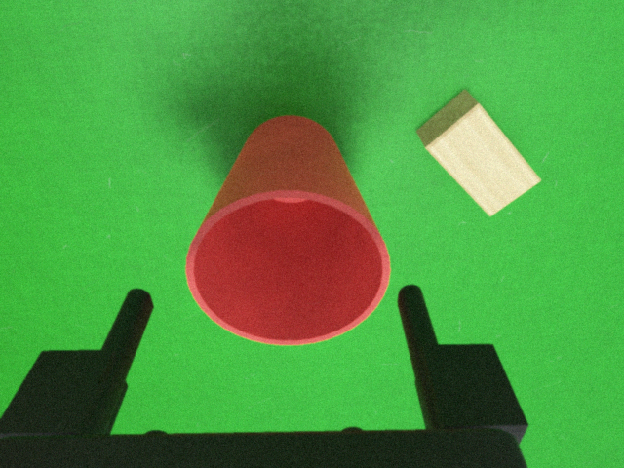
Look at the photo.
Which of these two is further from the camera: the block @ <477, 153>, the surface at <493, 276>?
The surface at <493, 276>
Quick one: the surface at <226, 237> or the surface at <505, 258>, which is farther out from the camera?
The surface at <505, 258>
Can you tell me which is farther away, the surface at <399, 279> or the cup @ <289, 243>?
The surface at <399, 279>
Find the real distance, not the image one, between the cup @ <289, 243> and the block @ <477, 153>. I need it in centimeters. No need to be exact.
Around 11 cm
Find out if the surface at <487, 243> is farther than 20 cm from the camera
Yes
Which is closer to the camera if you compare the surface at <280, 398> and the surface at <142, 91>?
The surface at <142, 91>
